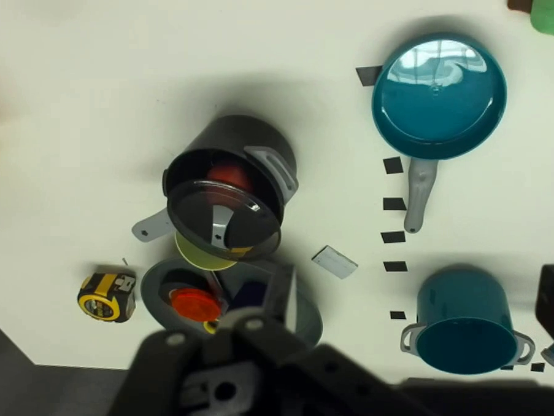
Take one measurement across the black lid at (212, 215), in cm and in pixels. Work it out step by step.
Real span ≈ 11.2 cm
Edges: (168, 197), (278, 244)
Span in the image = √((278 - 168)² + (244 - 197)²) = 120 px
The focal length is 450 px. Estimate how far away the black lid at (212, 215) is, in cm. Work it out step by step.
Distance = focal length · real span / span in the image = 450 · 11.2 / 120 = 42.0 cm
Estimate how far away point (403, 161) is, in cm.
46.6
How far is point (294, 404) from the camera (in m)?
0.095
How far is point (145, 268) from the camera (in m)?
0.647
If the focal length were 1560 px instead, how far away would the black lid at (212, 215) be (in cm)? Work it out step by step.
Distance = focal length · real span / span in the image = 1560 · 11.2 / 120 = 145.6 cm
